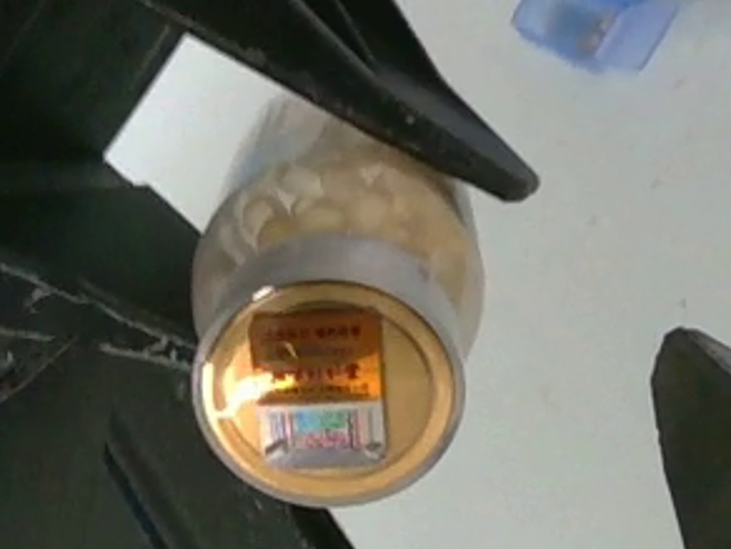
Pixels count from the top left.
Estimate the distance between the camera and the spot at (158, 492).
48.2cm

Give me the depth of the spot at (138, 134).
52.7cm

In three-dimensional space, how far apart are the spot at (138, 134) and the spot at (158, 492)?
17.2cm

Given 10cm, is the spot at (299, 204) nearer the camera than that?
no

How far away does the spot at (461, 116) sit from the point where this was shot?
19.8cm

